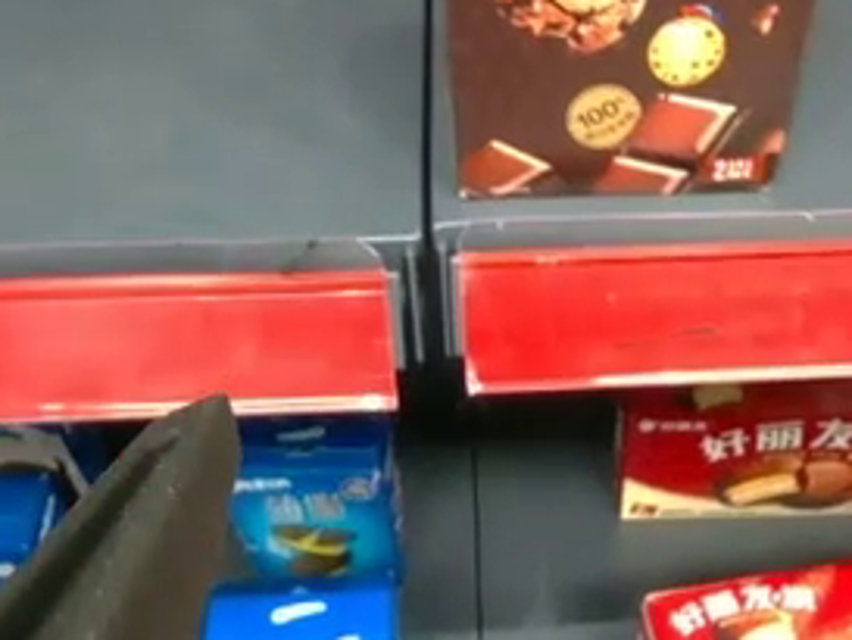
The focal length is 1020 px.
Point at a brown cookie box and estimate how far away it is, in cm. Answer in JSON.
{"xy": [625, 35], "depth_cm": 25.0}
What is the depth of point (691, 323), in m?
0.29
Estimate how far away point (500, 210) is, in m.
0.28
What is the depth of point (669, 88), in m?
0.26
